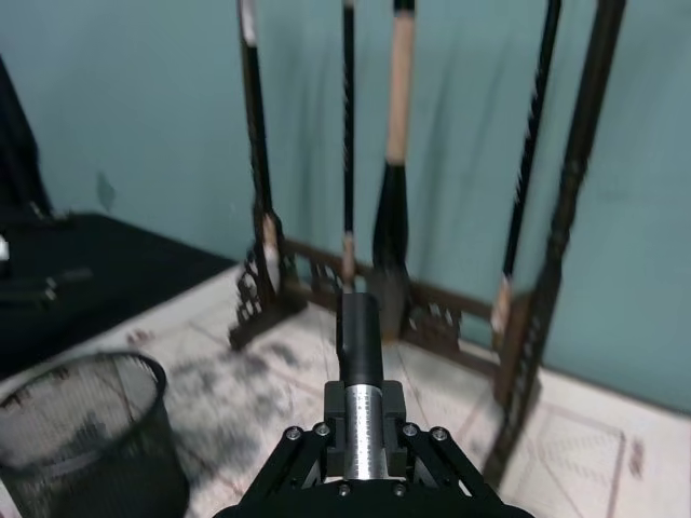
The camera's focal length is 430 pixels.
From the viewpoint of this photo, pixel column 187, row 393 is 322 mm away.
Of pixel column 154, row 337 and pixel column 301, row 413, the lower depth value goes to pixel column 301, row 413.
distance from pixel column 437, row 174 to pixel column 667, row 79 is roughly 180 mm
